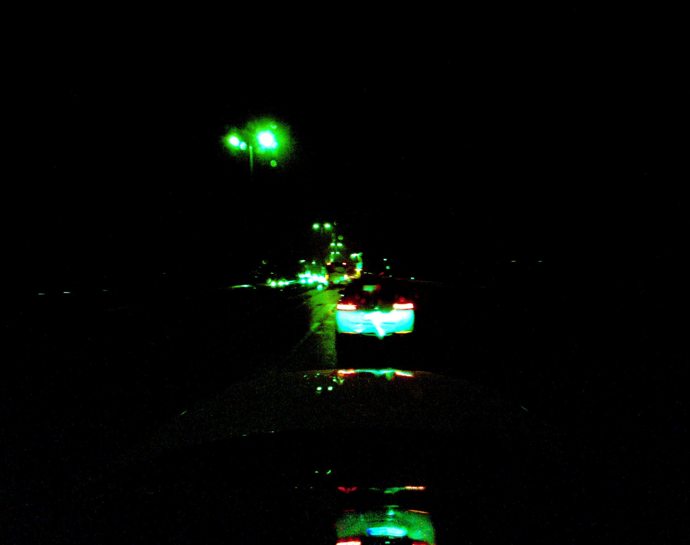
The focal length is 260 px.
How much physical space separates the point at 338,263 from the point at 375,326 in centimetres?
2670

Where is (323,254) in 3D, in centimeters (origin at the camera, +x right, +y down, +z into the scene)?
(-474, -286, 4560)

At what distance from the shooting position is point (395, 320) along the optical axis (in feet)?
16.9

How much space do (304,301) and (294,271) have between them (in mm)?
55897

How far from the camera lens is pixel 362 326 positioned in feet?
16.8

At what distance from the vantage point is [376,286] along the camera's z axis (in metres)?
5.28

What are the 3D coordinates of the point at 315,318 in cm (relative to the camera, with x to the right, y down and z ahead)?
(-121, 165, 917)

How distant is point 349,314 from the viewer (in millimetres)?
5196

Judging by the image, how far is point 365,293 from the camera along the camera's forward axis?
17.0ft

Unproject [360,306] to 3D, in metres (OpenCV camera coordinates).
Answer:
(0.21, 0.71, 5.18)

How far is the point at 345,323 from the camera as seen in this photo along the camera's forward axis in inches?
203

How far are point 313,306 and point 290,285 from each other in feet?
36.3

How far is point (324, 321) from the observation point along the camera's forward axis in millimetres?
8574

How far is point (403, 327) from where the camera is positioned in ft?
16.8

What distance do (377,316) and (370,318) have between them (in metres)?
0.15

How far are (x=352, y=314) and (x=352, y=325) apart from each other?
0.21 m

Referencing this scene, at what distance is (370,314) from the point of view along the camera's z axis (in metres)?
5.13
